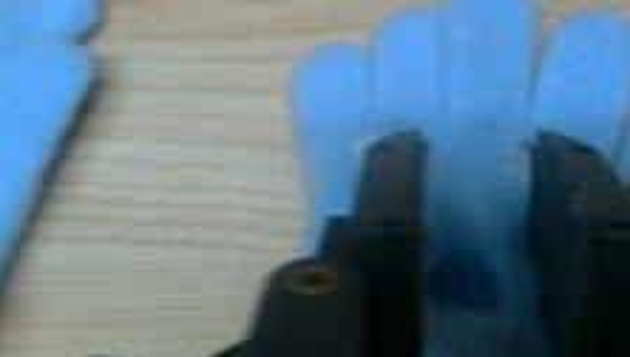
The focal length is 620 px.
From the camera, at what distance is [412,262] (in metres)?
0.072

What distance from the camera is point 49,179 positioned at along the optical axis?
15.3 centimetres

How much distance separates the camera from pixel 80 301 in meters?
0.135

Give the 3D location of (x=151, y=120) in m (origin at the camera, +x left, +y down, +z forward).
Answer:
(0.037, -0.014, 0.152)

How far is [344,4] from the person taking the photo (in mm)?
152

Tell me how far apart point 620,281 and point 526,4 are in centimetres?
6.9

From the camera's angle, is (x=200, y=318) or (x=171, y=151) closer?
(x=200, y=318)

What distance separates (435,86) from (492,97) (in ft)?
0.039

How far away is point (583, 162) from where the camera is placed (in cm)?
8.3

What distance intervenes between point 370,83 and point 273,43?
41 mm

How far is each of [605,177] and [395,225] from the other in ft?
0.100

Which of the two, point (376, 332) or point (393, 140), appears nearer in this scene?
point (376, 332)

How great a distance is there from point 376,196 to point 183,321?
6.1 centimetres

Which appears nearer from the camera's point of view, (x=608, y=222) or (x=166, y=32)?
(x=608, y=222)

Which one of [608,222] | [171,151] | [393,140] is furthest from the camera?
[171,151]

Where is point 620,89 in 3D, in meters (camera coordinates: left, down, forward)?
(-0.052, -0.015, 0.097)

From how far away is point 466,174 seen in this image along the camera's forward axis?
0.097m

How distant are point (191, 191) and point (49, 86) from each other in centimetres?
4.4

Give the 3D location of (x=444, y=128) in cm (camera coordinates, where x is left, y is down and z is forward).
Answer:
(-2.2, -0.9, 10.4)

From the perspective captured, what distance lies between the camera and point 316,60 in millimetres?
136

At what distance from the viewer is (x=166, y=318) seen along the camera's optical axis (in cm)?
12.8

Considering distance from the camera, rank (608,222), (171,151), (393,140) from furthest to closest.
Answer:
(171,151) → (393,140) → (608,222)

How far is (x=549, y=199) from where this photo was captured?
0.274ft
